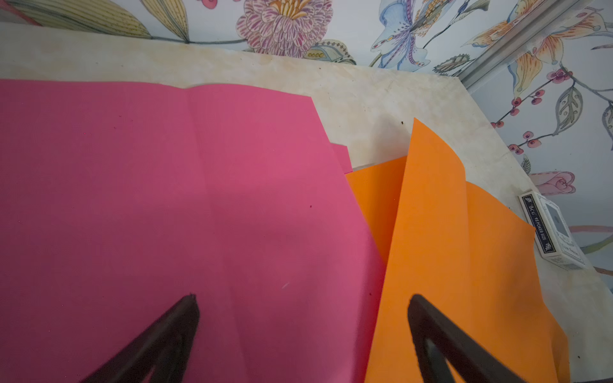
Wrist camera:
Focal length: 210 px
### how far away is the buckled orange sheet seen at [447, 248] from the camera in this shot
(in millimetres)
Close to 173 millimetres.

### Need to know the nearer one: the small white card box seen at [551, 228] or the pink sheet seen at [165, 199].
Looks like the pink sheet.

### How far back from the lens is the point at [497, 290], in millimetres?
Approximately 197 millimetres.

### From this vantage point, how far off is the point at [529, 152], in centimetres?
43.2 centimetres.

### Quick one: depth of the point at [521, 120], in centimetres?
It's 43.2 centimetres away.

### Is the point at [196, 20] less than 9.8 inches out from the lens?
yes

